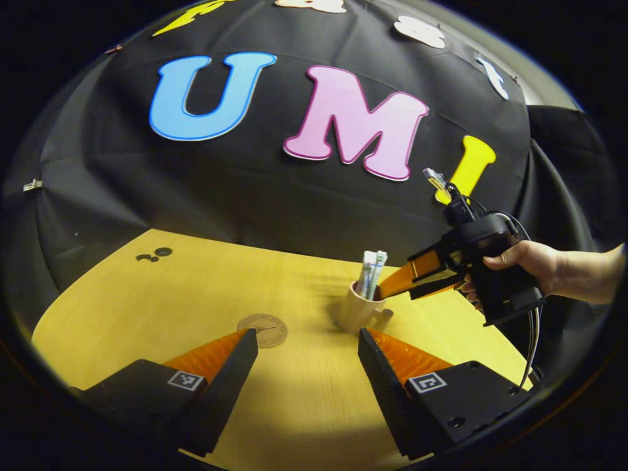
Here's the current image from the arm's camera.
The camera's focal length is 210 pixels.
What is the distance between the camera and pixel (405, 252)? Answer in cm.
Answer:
67.5 cm
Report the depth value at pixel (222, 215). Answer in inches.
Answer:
21.8 in
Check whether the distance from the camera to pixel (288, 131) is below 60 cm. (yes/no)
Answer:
Yes
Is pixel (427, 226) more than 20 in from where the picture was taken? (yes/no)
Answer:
Yes
